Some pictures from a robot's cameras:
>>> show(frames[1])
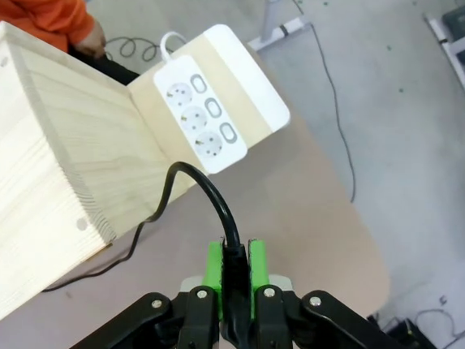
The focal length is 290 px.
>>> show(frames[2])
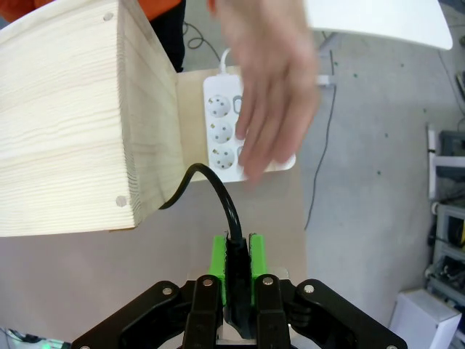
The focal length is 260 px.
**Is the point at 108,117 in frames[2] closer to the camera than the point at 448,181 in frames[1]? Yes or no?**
Yes

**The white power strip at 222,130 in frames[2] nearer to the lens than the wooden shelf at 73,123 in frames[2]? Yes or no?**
No

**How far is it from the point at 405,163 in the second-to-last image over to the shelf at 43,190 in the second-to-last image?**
Approximately 1610 millimeters

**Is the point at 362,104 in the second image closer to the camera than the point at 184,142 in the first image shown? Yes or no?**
No

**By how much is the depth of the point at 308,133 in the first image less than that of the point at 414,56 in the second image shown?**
938 millimeters

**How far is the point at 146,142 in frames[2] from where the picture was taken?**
Approximately 224 millimeters

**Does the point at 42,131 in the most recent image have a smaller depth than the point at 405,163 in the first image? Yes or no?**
Yes

